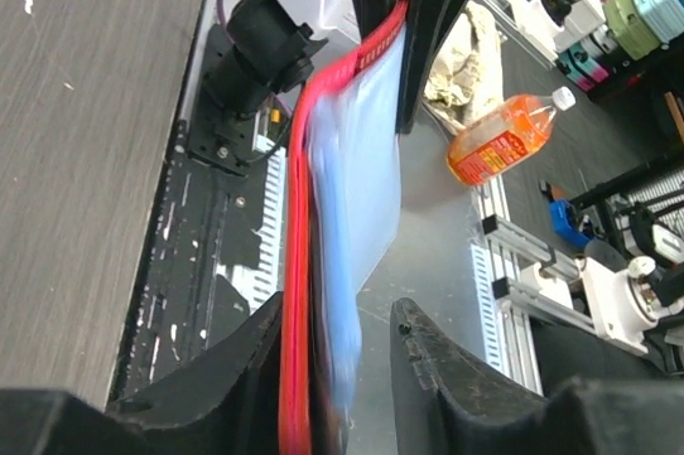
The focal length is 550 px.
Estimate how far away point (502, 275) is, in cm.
85.1
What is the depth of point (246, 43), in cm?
51.0
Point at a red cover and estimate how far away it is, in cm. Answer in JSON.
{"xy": [336, 76], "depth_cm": 13.0}
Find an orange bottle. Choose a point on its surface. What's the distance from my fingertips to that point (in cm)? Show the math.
Where the fingertips would meet: at (340, 303), depth ~ 14.9 cm
Orange bottle: at (507, 134), depth ~ 79.4 cm
Ahead = object depth - fingertip depth = 79.4 - 14.9 = 64.5 cm
Right of the fingertips ~ 23.4 cm
Down from the fingertips ~ -16.9 cm
Straight-line distance = sqrt(ahead**2 + right**2 + down**2) = sqrt(64.5**2 + 23.4**2 + (-16.9)**2) = 70.7 cm
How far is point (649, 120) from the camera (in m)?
6.01
